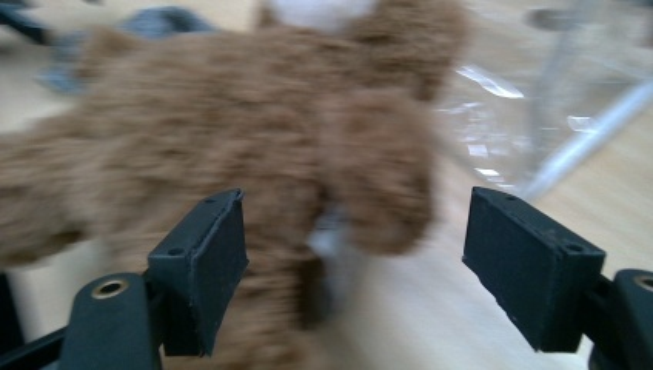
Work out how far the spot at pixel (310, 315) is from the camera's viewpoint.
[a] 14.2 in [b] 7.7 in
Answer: b
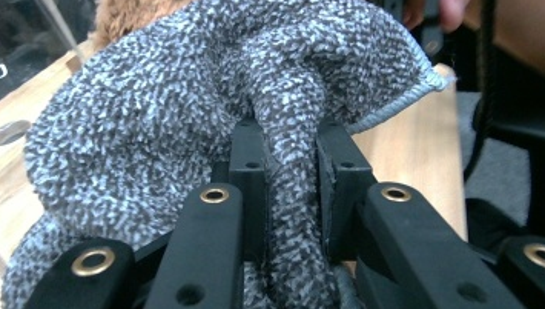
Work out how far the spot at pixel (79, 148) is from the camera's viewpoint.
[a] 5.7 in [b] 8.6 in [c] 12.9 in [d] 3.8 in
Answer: d
